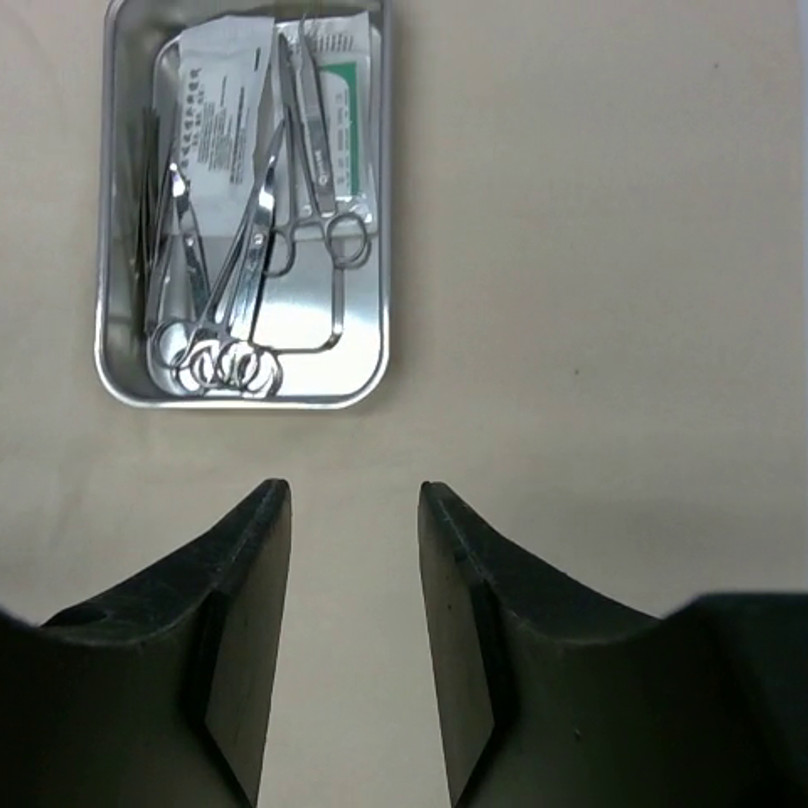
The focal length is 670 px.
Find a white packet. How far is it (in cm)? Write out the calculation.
Location: (226, 54)
Opposite edges: (176, 125), (255, 127)
Size in the image = sqrt((255 - 176)^2 + (127 - 125)^2) = 79 px
Physical size ≈ 4.9 cm
Distance = focal length * physical size / size in the image = 670 * 4.9 / 79 = 41.6 cm
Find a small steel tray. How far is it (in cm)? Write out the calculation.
Location: (318, 302)
Opposite edges: (100, 203), (390, 205)
Size in the image = sqrt((390 - 100)^2 + (205 - 203)^2) = 290 px
Physical size ≈ 16.5 cm
Distance = focal length * physical size / size in the image = 670 * 16.5 / 290 = 38.1 cm
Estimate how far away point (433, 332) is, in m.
0.363
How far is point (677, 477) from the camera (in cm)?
33.9
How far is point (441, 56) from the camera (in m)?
0.369
